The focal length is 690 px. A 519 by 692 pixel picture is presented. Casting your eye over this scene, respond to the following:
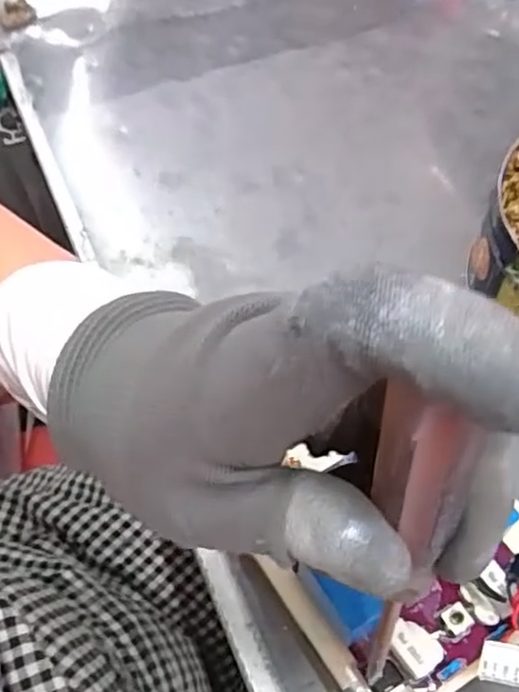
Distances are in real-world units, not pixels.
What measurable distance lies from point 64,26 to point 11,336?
0.389 m

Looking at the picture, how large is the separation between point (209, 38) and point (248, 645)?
419 millimetres

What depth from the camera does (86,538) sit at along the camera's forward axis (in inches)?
18.03

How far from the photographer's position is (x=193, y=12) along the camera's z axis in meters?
0.551

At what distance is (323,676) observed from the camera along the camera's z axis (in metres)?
0.278

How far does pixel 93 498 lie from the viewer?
1.591ft

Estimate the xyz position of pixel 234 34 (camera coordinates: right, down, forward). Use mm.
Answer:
(-14, -206, 537)

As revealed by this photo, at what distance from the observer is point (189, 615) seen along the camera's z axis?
0.451 meters

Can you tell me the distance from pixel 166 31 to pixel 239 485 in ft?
1.469

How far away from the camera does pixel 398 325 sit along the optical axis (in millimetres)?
120

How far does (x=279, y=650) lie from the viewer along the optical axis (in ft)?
0.936

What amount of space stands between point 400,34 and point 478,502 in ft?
1.456

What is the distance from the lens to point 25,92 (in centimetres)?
50.3

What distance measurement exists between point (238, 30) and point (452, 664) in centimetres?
45.5

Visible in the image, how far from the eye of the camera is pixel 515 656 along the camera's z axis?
23.0 centimetres

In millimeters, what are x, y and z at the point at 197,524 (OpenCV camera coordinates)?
(-16, 46, 170)

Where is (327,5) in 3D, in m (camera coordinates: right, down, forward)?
(0.051, -0.232, 0.549)
